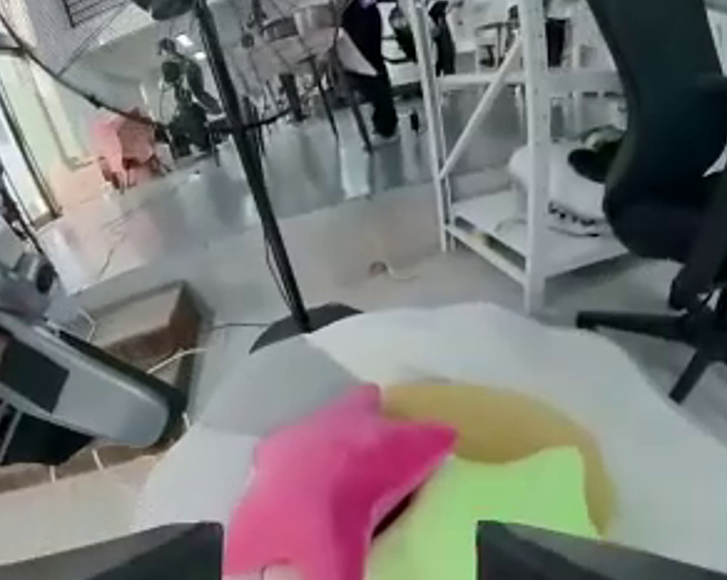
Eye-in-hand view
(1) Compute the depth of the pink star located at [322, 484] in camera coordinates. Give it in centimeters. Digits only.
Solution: 39
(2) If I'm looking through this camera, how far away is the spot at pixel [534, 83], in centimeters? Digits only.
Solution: 78
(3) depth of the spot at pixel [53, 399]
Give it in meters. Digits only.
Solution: 0.12
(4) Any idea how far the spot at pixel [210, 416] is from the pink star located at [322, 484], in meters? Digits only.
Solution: 0.38
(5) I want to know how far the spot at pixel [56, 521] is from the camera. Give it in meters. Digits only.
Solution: 0.70
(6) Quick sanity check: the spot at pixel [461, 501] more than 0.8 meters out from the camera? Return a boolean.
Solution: false
